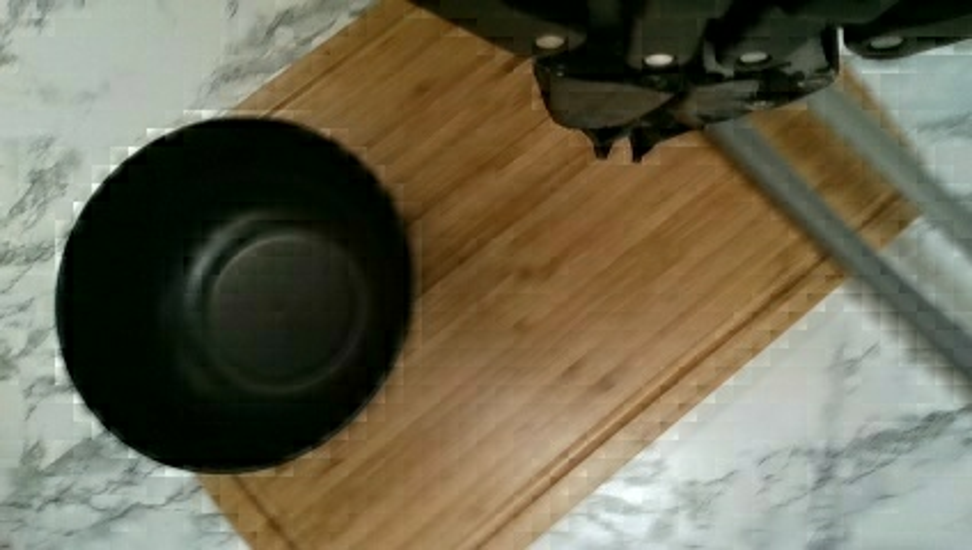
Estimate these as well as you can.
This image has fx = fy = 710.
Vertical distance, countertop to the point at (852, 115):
76 millimeters
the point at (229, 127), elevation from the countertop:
81 millimeters
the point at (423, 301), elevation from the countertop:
16 millimeters
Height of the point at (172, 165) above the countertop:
71 millimeters
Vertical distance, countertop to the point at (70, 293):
82 millimeters
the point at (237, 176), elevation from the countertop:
47 millimeters
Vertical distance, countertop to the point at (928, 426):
0 millimeters
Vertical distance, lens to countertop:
396 millimeters
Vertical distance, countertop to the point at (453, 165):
16 millimeters
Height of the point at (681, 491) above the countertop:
0 millimeters
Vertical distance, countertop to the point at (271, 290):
20 millimeters
